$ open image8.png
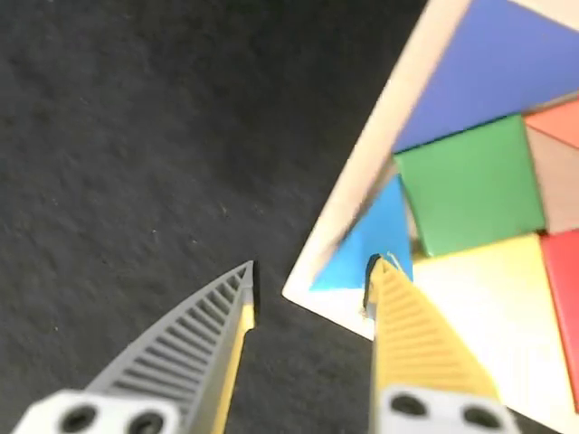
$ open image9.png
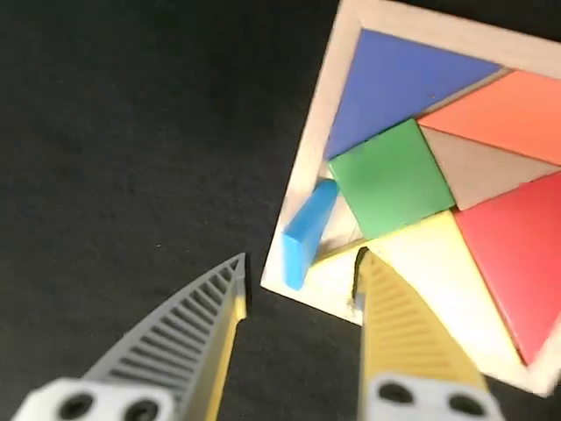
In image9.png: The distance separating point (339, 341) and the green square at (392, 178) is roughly 76 millimetres.
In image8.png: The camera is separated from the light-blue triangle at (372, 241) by 135 millimetres.
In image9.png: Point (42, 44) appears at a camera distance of 173 millimetres.
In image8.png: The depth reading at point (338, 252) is 139 millimetres.
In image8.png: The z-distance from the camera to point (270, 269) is 147 millimetres.
